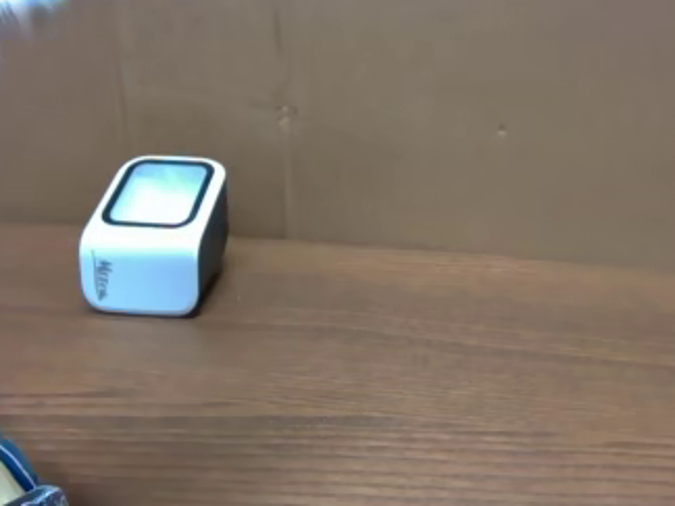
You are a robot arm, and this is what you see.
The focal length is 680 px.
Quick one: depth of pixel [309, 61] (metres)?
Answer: 0.592 m, roughly.
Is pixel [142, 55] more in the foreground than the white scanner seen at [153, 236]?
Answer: No.
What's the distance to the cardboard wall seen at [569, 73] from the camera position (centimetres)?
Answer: It's roughly 55.2 cm from the lens.
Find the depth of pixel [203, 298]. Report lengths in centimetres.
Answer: I'd estimate 54.6 cm.
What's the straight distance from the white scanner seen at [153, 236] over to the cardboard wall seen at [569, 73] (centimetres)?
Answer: About 35.7 cm, straight-line.
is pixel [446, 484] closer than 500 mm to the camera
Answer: Yes.
